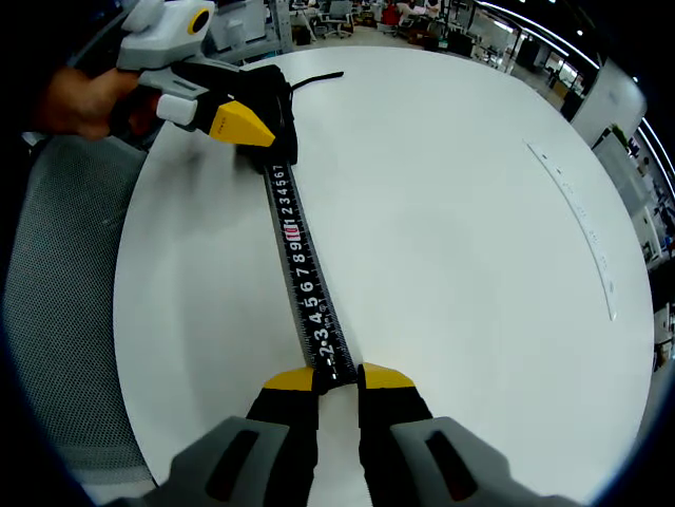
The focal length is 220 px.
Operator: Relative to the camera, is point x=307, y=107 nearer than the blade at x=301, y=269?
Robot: No.
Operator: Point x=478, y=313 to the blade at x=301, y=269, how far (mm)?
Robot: About 126 millimetres.
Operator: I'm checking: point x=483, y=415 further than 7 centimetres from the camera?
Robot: Yes.
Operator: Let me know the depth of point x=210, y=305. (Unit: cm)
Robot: About 13.8 centimetres.
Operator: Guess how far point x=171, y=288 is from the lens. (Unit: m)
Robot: About 0.142 metres.
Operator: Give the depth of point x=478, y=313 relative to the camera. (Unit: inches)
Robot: About 5.3 inches.
